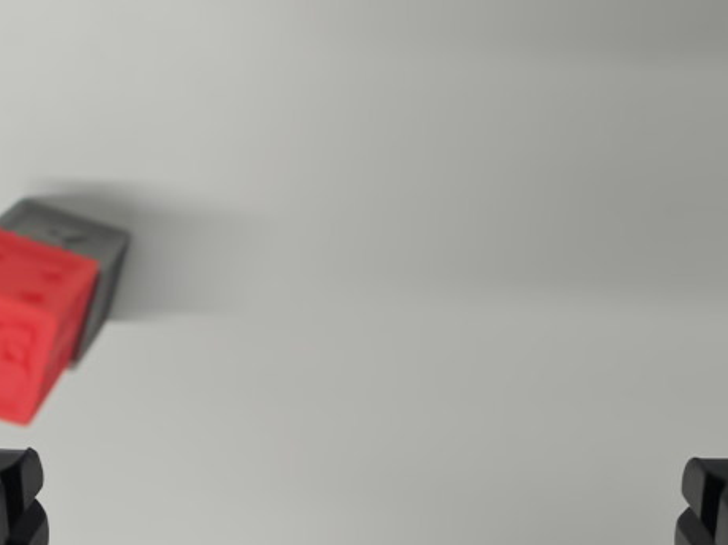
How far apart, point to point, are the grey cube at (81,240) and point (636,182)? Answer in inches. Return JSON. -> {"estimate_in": 10.9}
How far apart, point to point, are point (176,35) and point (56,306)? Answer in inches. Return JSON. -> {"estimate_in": 5.5}
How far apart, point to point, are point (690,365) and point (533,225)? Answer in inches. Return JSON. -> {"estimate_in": 4.9}
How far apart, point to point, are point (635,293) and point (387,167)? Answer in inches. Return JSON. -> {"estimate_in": 5.9}
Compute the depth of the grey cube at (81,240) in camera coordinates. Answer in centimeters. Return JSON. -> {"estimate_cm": 38.9}
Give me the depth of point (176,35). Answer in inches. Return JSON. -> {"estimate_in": 14.9}
